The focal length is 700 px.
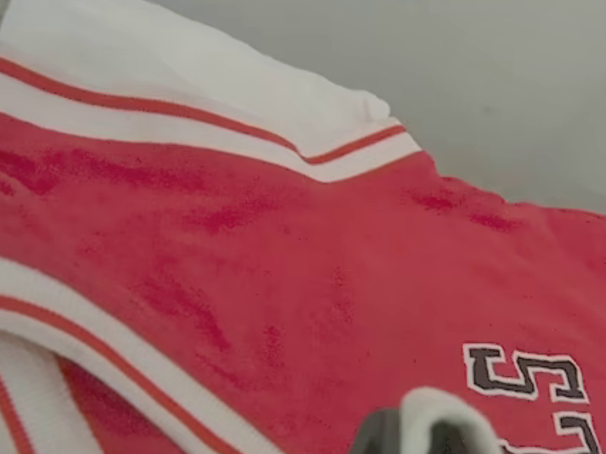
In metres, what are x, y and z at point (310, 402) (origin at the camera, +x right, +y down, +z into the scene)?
(0.002, 0.050, 0.199)

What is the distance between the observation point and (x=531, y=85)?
1.955ft

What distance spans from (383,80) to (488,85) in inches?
3.90

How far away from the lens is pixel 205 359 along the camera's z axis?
7.79 inches

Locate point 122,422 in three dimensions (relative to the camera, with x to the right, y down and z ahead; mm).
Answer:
(-44, 48, 177)

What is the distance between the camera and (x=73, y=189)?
23.4cm

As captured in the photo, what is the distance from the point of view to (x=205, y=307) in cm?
21.5

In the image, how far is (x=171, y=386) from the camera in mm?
180

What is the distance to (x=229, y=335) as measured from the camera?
21.1 cm

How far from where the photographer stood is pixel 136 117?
0.25 m

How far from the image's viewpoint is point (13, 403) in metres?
0.17

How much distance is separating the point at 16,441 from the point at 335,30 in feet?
1.30

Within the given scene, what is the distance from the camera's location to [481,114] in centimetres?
60.1

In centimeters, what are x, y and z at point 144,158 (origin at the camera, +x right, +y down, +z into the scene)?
(-5.1, -2.2, 24.6)
